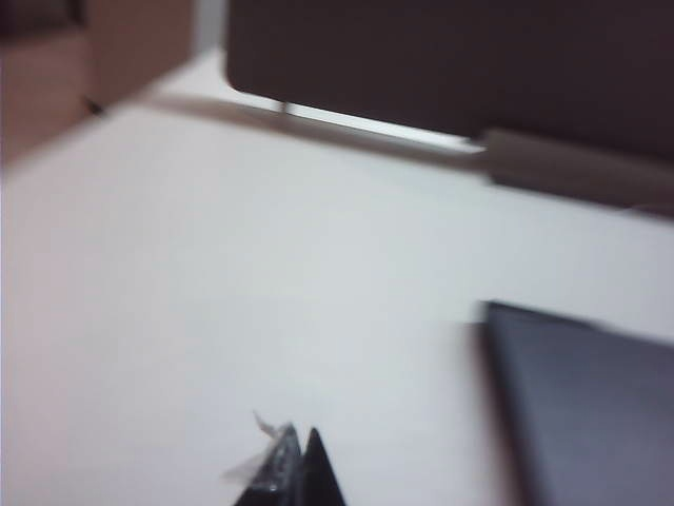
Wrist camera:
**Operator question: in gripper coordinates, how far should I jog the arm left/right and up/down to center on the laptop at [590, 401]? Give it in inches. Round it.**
It's 7 inches right and 6 inches down.

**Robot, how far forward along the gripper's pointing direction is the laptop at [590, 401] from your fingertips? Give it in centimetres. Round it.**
Around 16 centimetres to go.

